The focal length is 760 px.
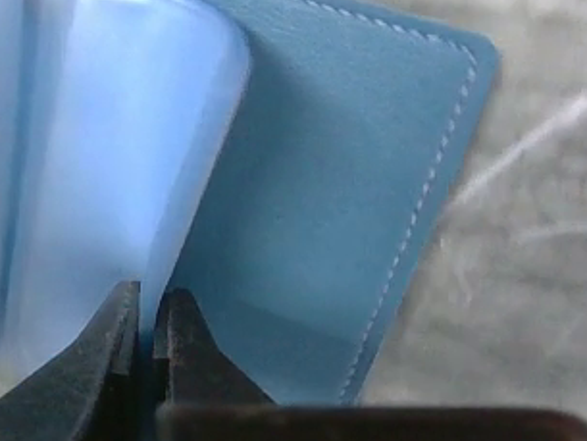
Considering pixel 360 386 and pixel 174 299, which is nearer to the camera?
pixel 174 299

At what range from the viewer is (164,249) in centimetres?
14.4

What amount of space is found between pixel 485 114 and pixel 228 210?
50 millimetres

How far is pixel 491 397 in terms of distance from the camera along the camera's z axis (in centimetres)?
16.0

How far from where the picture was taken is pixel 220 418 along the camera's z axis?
35 mm

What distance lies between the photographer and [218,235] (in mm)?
151

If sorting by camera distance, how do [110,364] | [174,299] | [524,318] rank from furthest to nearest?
[524,318]
[174,299]
[110,364]

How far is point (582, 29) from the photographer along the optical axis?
0.128 metres

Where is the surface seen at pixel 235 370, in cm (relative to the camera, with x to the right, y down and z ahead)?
(-0.8, 2.0, 9.9)

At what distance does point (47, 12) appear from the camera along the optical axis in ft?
0.435

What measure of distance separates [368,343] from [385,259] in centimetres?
2.0

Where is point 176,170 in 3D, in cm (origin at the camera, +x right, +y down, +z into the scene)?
(-2.2, -0.9, 13.9)

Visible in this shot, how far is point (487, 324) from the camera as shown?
0.153 m

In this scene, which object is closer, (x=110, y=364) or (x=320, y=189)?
(x=110, y=364)

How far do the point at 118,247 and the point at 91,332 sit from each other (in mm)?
38

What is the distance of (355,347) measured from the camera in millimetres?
158

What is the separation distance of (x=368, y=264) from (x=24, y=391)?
0.077 m

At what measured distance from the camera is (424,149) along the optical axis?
0.452 feet

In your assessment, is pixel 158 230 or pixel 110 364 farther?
pixel 158 230

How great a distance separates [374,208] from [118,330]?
0.178 feet

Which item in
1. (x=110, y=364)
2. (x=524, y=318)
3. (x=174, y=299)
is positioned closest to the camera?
(x=110, y=364)

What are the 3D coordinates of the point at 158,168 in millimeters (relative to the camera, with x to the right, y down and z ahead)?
(-25, -10, 140)
